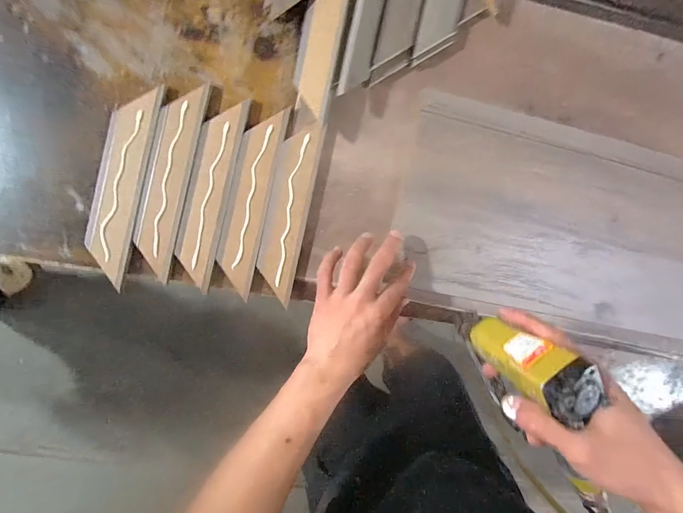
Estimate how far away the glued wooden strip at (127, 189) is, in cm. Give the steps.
Endpoints: (157, 87), (116, 290)
True size ≈ 22.4 cm
Apparent size = sqrt((157 - 116)^2 + (290 - 87)^2) = 207 px
Focal length ≈ 320 px
Distance from the camera = focal length * true size / apparent size = 320 * 22.4 / 207 = 34.6 cm
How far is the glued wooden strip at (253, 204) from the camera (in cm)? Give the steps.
Endpoints: (282, 111), (240, 296)
True size ≈ 21.6 cm
Apparent size = sqrt((282 - 240)^2 + (296 - 111)^2) = 190 px
Distance from the camera = focal length * true size / apparent size = 320 * 21.6 / 190 = 36.4 cm
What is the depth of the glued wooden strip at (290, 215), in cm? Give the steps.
Endpoints: (316, 125), (279, 301)
True size ≈ 20.7 cm
Apparent size = sqrt((316 - 279)^2 + (301 - 125)^2) = 180 px
Distance from the camera = focal length * true size / apparent size = 320 * 20.7 / 180 = 36.8 cm
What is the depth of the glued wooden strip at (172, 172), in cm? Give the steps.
Endpoints: (201, 86), (157, 279)
True size ≈ 21.7 cm
Apparent size = sqrt((201 - 157)^2 + (279 - 86)^2) = 198 px
Distance from the camera = focal length * true size / apparent size = 320 * 21.7 / 198 = 35.1 cm
